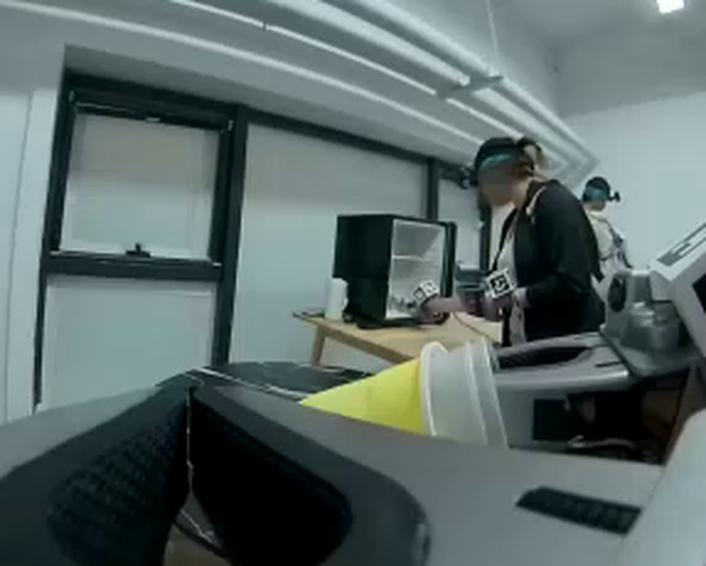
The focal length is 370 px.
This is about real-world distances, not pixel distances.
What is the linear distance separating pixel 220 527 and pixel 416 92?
2.379m

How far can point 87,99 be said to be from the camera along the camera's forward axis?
1193 millimetres

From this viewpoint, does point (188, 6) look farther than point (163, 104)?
No

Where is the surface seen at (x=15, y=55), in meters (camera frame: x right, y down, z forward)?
(-1.138, -0.814, 0.782)

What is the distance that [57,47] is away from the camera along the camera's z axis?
2.911 ft

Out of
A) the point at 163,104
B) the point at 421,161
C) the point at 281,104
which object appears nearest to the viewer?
the point at 163,104

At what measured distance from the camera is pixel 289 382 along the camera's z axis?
97.6 centimetres

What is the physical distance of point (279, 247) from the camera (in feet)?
6.712

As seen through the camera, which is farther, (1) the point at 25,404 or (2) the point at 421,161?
(2) the point at 421,161

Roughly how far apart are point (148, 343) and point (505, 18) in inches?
149.67

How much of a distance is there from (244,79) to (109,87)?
2.105 feet

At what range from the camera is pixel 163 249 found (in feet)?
5.305

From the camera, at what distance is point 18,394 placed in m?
0.996

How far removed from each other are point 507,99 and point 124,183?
2.236 meters

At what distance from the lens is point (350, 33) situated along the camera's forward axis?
143.5cm

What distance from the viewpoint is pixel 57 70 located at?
2.975 feet

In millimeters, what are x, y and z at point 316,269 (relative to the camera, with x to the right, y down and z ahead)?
(-210, -76, 2249)

